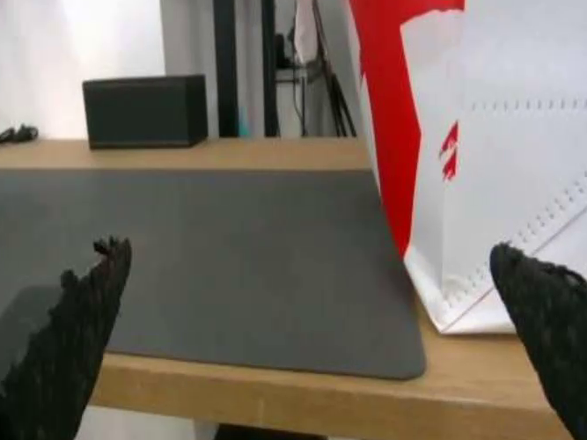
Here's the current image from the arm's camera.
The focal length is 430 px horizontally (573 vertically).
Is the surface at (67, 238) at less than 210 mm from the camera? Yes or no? no
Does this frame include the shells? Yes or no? no
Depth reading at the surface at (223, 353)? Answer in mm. Close to 226 mm.
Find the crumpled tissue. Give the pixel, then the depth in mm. I can't see the crumpled tissue here.
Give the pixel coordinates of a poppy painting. The camera can't see the poppy painting from here.
